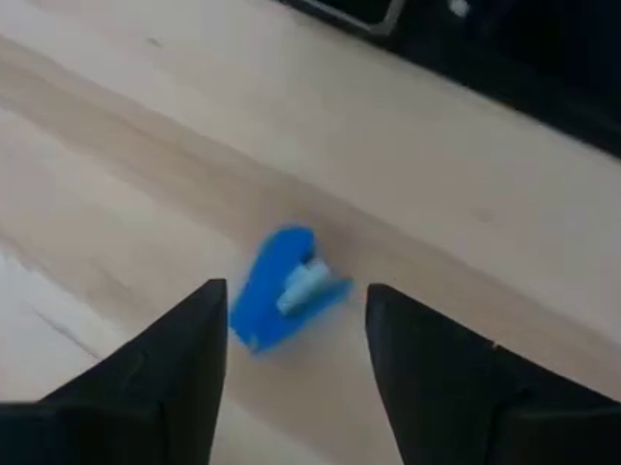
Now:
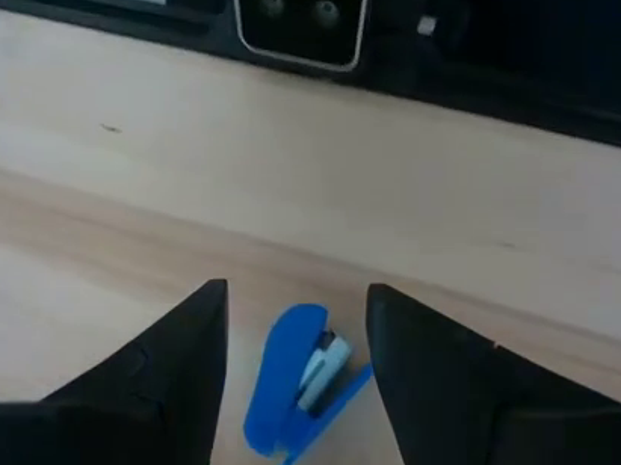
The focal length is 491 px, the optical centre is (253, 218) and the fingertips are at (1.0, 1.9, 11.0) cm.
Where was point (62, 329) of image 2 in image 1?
[84, 210]
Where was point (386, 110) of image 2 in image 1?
[408, 77]
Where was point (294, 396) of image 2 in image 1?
[275, 296]
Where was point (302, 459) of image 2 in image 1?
[274, 349]
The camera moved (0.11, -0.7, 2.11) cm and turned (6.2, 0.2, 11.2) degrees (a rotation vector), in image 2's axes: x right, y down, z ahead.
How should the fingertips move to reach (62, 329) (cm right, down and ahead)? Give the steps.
Same point in image 1: (84, 210)
Lens distortion: small
With the camera's turn undone = (84, 210) rotated by (-6.2, -0.2, -11.2) degrees = (88, 296)
Disparity in y = 296 - 329 = -33 px
Pixels from centre = 296 - 218 = 78 px
Depth = (focal length * move down - pixels from centre * move ahead) / disparity = (491 * (-0.7) - 78 * 2.11) / (-33) = (-343.7 - 164.58) / (-33) = -508.28 / (-33) = 15.4 cm
Right of the camera = (x - centre x) * depth / focal length = (62 - 253) * 15.4 / 491 = -6.0 cm
Down from the camera = (y - centre y) * depth / focal length = (329 - 218) * 15.4 / 491 = 3.5 cm
Offset = (right, down, depth) - fingertips = (-6.0, 3.5, 15.4) - (1.0, 1.9, 11.0) = (-7.0, 1.6, 4.4) cm
Between the fingers? no
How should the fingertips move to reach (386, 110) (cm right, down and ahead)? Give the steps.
Same point in image 1: (408, 77)
Lens distortion: small
With the camera's turn undone = (408, 77) rotated by (-6.2, -0.2, -11.2) degrees = (378, 107)
Disparity in x = 378 - 386 = -8 px, too small to triangulate
Estimated depth: about 17.6 cm
Right of the camera = (x - centre x) * depth / focal length = (386 - 253) * 17.6 / 491 = 4.8 cm
Down from the camera = (y - centre y) * depth / focal length = (110 - 218) * 17.6 / 491 = -3.9 cm
Offset = (right, down, depth) - fingertips = (4.8, -3.9, 17.6) - (1.0, 1.9, 11.0) = (3.8, -5.8, 6.6) cm
Between the fingers? no
